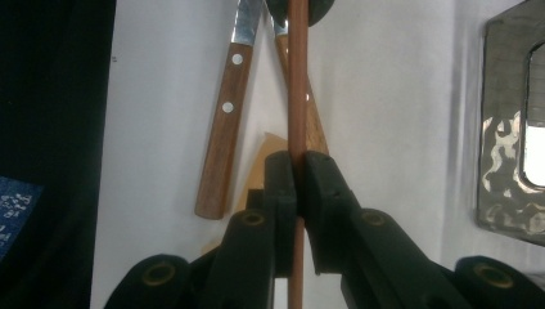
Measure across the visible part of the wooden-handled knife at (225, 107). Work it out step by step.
True size ≈ 1.3 cm
Edge pixels: (216, 106), (240, 110)
Size in pixels = √((240 - 216)² + (110 - 106)²) = 24 px
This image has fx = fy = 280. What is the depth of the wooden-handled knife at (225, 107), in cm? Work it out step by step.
Distance = focal length × true size / size in pixels = 280 × 1.3 / 24 = 15.2 cm
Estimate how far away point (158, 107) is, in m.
0.156
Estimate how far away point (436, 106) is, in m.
0.191
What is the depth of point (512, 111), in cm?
17.3
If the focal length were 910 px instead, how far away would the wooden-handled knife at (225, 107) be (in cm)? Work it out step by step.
Distance = focal length × true size / size in pixels = 910 × 1.3 / 24 = 49.3 cm
